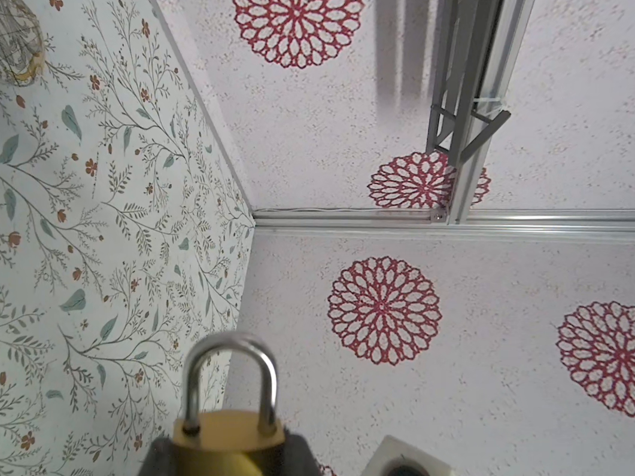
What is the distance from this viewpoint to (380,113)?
68.3 cm

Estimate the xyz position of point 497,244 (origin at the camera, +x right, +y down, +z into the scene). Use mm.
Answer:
(329, 11, 859)

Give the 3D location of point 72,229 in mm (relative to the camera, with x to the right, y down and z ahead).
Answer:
(-233, -8, 342)

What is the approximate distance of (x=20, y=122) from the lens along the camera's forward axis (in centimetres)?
28.0

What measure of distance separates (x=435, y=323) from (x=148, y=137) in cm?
60.2

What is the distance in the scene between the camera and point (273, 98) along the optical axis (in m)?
0.664

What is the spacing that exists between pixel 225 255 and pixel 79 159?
0.392 m

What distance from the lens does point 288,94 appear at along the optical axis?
0.657 metres

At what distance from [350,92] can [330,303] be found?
1.310 feet

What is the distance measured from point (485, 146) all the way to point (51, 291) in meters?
0.632

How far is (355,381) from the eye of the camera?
30.69 inches

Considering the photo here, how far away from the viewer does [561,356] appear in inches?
29.66

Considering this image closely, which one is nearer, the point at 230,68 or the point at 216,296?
the point at 230,68

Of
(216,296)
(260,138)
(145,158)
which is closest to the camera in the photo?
(145,158)

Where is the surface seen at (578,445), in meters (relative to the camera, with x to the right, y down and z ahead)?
(0.369, 0.284, 0.694)

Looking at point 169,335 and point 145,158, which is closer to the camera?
point 145,158

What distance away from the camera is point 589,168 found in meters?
0.739

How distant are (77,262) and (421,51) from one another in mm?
506

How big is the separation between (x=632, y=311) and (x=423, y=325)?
0.308 m

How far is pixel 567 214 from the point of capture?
835mm

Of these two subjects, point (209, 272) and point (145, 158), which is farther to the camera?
point (209, 272)

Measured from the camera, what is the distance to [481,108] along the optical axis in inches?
23.97

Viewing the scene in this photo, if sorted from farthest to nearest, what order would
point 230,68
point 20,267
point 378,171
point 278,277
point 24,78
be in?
point 278,277 > point 378,171 > point 230,68 > point 20,267 > point 24,78
